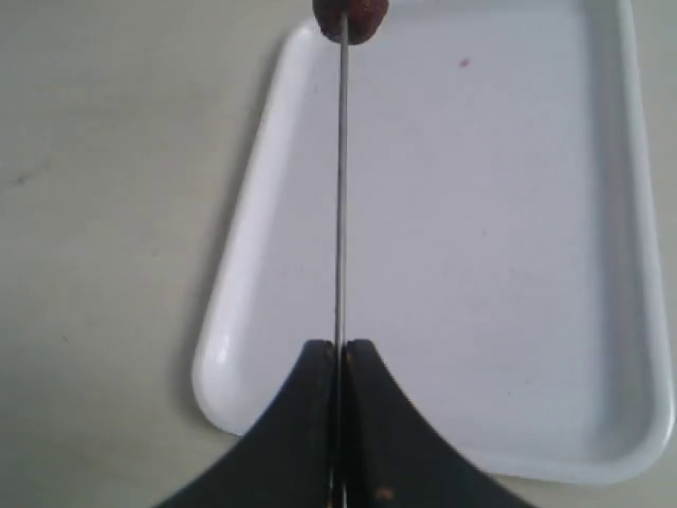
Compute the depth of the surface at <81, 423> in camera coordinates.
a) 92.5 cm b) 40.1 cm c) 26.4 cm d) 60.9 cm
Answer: c
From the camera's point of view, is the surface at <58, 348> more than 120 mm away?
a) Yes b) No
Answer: a
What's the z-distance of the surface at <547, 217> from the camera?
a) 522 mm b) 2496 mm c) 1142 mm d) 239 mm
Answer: d
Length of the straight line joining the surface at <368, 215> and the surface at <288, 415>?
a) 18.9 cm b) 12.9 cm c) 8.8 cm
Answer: a
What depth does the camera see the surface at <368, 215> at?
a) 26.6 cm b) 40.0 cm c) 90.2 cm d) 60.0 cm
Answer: a
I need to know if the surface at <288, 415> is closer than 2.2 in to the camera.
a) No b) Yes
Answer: a
